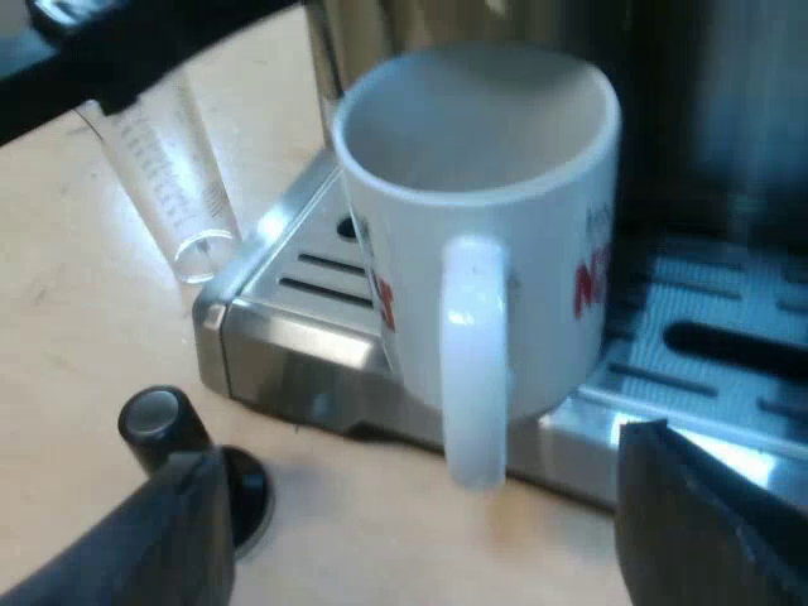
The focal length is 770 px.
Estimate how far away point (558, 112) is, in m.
0.241
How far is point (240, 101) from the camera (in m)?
0.523
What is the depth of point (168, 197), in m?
0.377
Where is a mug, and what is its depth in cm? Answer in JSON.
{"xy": [475, 148], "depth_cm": 25.2}
